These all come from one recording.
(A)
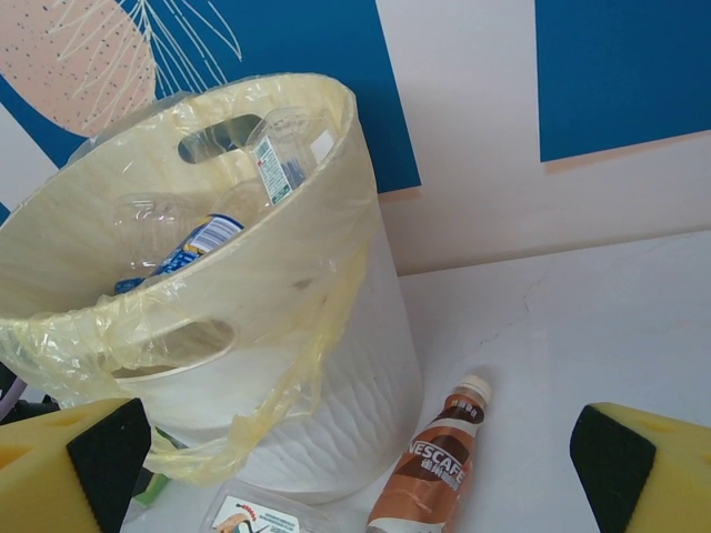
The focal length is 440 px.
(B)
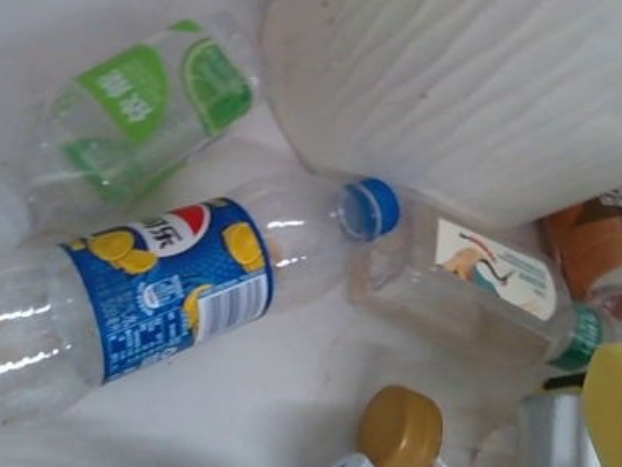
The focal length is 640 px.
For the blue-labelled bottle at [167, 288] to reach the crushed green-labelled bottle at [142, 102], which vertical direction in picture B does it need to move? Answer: Up.
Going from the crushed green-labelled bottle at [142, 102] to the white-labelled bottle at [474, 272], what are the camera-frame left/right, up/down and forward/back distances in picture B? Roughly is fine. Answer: 154 mm to the right; 80 mm down; 37 mm forward.
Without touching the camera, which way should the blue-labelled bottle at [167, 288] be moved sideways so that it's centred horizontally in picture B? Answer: Right.
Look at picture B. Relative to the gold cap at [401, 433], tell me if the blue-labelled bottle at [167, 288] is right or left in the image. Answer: Left.
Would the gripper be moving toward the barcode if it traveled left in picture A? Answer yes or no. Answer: Yes.
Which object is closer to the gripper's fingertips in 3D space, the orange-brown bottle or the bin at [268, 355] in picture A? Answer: The bin.
